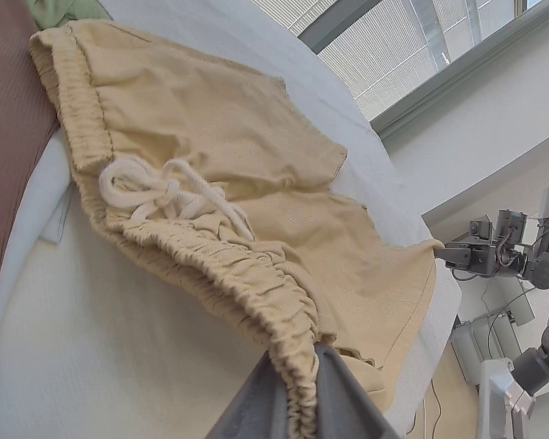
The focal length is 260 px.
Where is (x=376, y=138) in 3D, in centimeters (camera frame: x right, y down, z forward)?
(51.8, -41.4, 124.4)

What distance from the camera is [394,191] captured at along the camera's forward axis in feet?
2.796

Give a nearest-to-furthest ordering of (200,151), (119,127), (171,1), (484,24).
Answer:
1. (119,127)
2. (200,151)
3. (171,1)
4. (484,24)

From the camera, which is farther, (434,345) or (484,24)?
(484,24)

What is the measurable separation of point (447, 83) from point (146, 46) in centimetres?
214.9

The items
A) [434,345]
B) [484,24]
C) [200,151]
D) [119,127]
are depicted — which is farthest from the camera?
[484,24]

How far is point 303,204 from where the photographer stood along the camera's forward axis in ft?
1.090

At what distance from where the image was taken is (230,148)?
0.864 feet

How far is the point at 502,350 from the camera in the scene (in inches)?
62.93

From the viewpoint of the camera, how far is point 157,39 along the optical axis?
9.92 inches

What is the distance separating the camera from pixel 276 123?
395 millimetres

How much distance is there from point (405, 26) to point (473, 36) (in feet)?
2.235

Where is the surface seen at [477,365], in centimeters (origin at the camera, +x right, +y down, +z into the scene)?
(174.6, 131.1, 170.8)

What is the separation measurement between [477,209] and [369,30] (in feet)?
6.212

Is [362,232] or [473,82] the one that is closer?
[362,232]

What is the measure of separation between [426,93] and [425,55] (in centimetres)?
28.5

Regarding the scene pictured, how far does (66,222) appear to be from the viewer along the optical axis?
0.468 ft

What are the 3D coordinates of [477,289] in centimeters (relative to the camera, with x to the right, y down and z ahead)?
(196.9, 71.2, 207.1)

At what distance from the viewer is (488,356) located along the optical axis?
1676 millimetres

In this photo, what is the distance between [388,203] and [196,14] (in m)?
0.658

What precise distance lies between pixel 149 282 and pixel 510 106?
2329 mm

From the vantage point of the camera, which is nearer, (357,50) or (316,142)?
(316,142)

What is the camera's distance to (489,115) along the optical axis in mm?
1477
